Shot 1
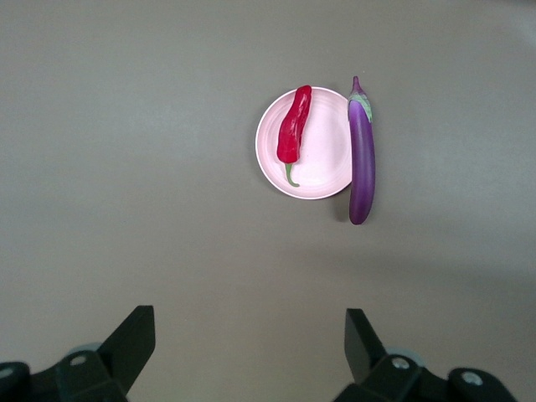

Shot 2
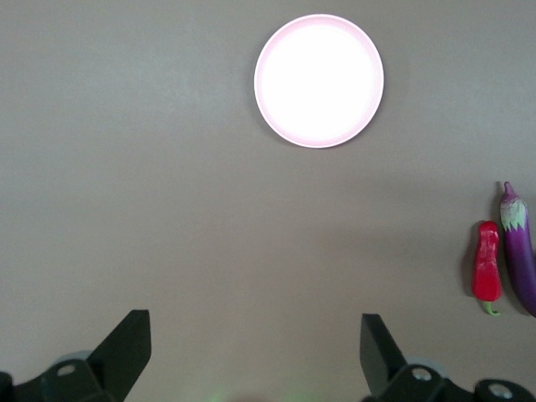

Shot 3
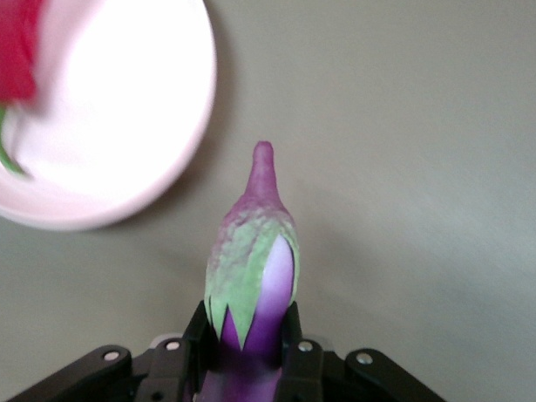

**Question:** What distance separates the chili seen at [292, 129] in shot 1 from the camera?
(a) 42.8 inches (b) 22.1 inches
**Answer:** b

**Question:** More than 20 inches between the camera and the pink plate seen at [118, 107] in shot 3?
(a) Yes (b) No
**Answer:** b

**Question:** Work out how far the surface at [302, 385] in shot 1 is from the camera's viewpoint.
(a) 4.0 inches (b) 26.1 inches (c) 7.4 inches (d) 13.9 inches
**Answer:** b

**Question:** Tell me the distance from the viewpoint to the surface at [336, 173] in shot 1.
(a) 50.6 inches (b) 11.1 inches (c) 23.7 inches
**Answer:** c

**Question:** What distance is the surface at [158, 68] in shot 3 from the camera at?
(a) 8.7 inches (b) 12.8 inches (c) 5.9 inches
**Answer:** a

